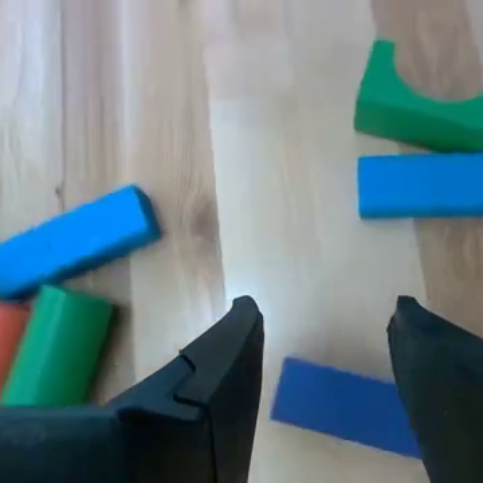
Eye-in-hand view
Is the dark blue bar at (x=342, y=403) on the gripper's right or left side?
=> Right
How far in the gripper's pointing direction does the dark blue bar at (x=342, y=403) lie beyond the fingertips?
=> ~0.042 metres
